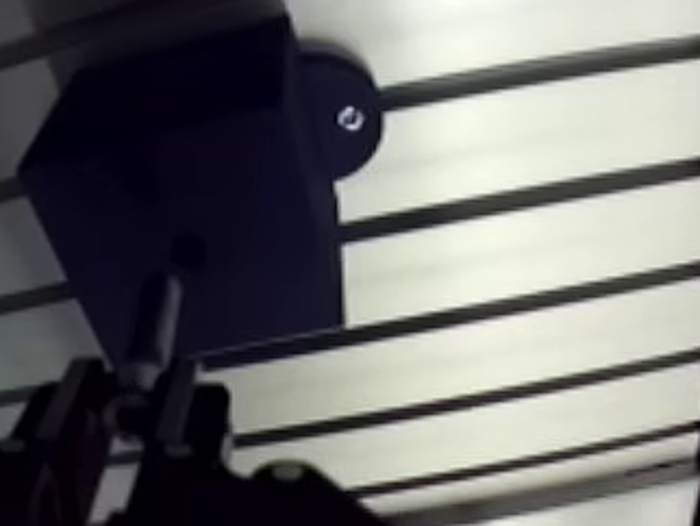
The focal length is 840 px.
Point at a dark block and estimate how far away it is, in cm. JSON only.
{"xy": [175, 177], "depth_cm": 21.4}
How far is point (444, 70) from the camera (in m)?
0.266
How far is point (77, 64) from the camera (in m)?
0.266
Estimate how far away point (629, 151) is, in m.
0.282
